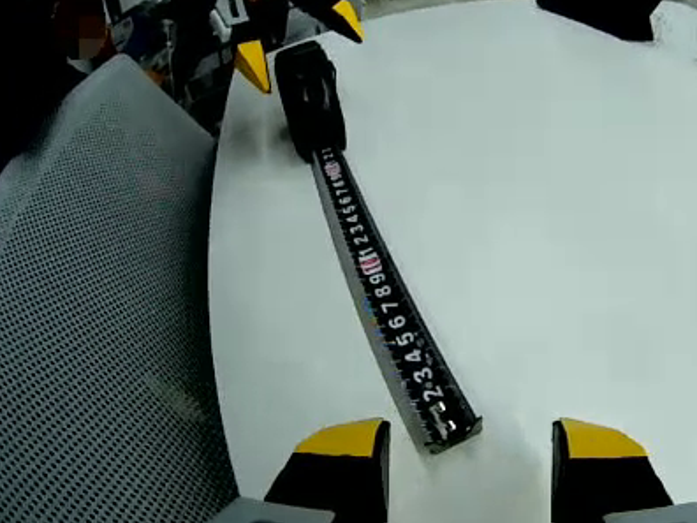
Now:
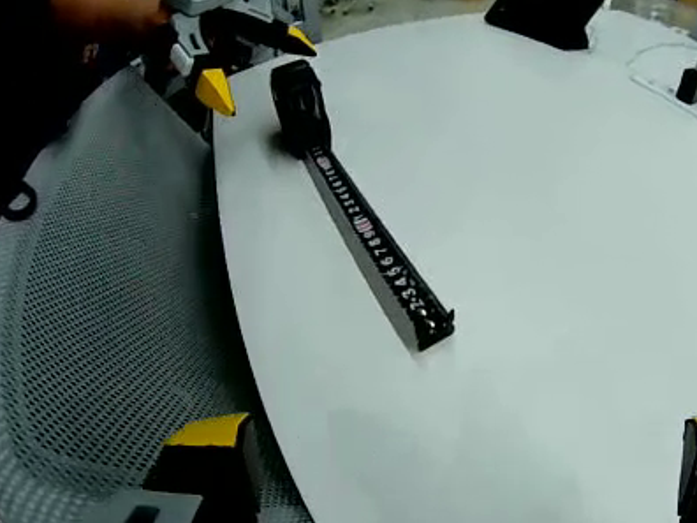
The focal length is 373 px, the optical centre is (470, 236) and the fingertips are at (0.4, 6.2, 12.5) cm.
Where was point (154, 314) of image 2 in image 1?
[129, 347]
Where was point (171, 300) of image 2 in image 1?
[150, 330]
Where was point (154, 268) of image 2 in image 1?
[129, 296]
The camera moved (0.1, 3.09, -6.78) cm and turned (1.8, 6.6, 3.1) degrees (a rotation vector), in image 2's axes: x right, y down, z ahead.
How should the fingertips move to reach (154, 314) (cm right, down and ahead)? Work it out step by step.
Match in image 1: (129, 347)
Lens distortion: too large to triangulate
Depth: about 17.8 cm
Right of the camera: about -21.0 cm
Down from the camera: about 5.2 cm
Offset = (right, down, depth) - fingertips = (-21.0, 5.2, 17.8) - (0.4, 6.2, 12.5) = (-21.4, -1.0, 5.3) cm
Would closing now pinch that exact spot? no
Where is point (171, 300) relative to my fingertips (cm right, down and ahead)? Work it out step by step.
Match in image 1: (150, 330)
Lens distortion: too large to triangulate
Depth: about 20.2 cm
Right of the camera: about -21.4 cm
Down from the camera: about 4.6 cm
Offset = (right, down, depth) - fingertips = (-21.4, 4.6, 20.2) - (0.4, 6.2, 12.5) = (-21.8, -1.6, 7.7) cm
Would closing now pinch that exact spot? no
